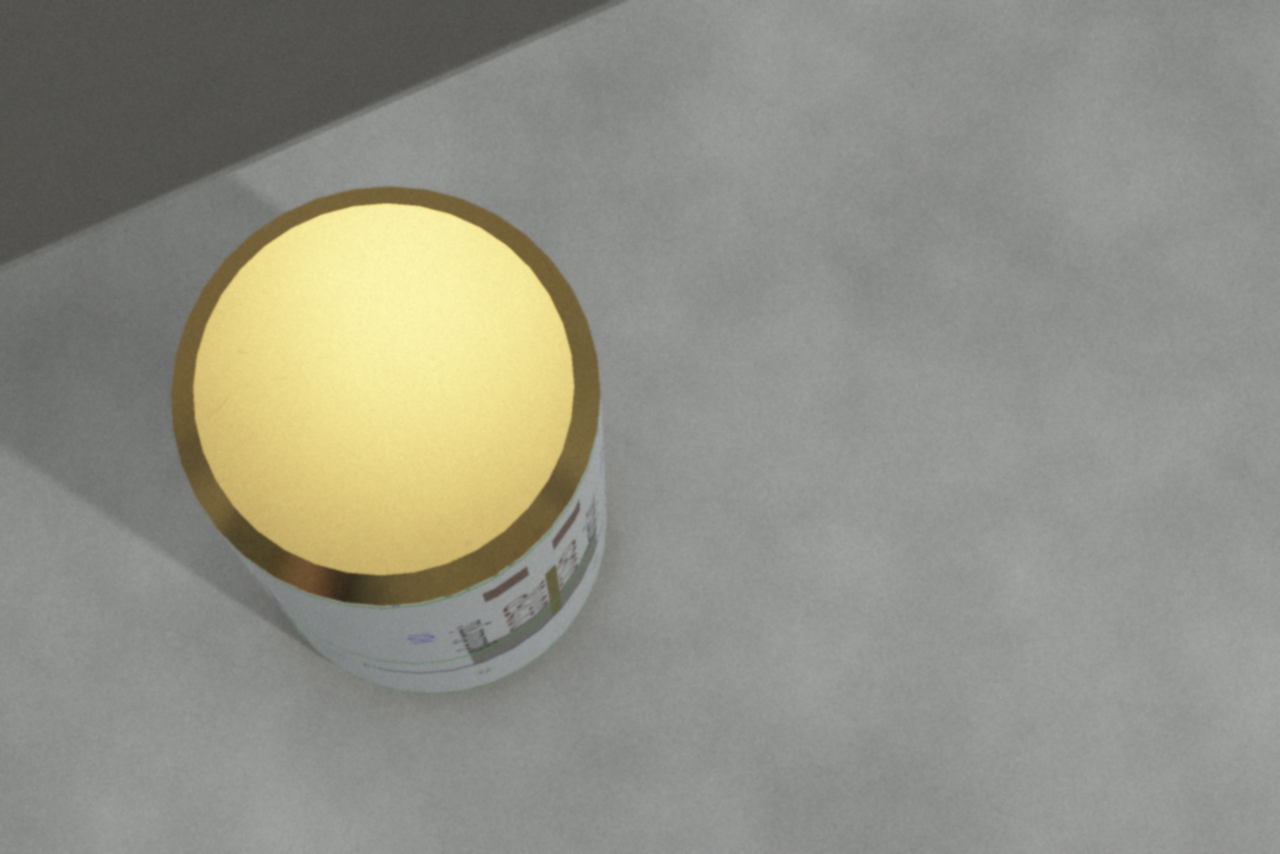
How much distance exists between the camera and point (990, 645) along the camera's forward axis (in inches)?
22.21

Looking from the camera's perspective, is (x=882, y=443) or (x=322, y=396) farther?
(x=882, y=443)

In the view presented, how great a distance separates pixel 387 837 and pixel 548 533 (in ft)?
0.415

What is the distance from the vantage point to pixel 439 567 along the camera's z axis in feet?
1.455

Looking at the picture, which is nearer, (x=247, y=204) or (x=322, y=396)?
(x=322, y=396)

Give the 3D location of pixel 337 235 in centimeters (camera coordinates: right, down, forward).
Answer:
(-4.7, -2.9, 45.4)

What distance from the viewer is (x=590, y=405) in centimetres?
45.1

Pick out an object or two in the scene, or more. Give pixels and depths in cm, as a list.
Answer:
- can [400,434]: 44.8 cm

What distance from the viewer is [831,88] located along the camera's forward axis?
58.7 centimetres

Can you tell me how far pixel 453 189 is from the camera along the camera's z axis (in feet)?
1.911

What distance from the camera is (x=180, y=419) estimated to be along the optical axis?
0.451 m

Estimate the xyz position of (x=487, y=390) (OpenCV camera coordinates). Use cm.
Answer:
(-2.3, -0.6, 44.9)

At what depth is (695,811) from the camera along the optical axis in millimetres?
557

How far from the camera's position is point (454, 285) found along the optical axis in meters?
0.452

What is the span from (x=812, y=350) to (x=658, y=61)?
0.218 feet

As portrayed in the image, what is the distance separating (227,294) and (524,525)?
58 mm

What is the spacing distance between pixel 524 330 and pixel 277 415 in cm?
4.0
